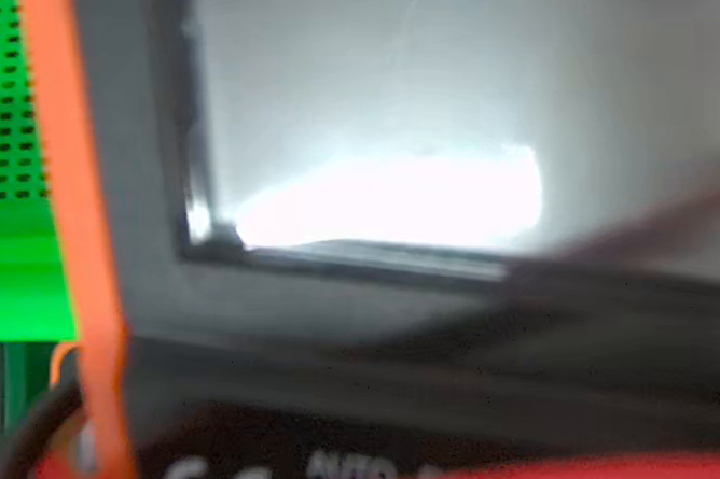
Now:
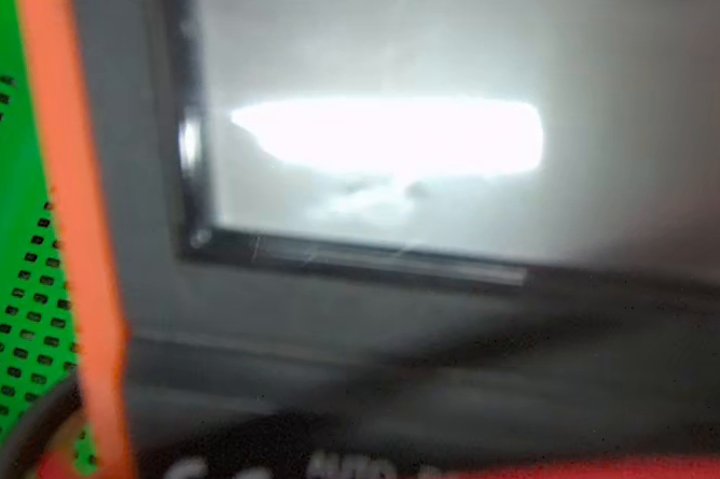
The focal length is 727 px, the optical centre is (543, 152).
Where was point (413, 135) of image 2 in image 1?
moved
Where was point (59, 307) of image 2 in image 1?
out of view
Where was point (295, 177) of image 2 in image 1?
moved
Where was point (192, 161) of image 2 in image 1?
moved
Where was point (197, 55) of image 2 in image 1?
moved
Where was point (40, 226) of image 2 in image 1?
out of view
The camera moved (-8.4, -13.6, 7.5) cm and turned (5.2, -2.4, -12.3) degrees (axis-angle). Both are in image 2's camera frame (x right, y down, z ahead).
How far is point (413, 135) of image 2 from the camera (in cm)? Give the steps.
In image 1: it moved, so can't triangulate
Estimated depth ≈ 6.0 cm
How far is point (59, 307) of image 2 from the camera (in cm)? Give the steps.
In image 1: out of view, so can't triangulate
Estimated depth ≈ 28.7 cm
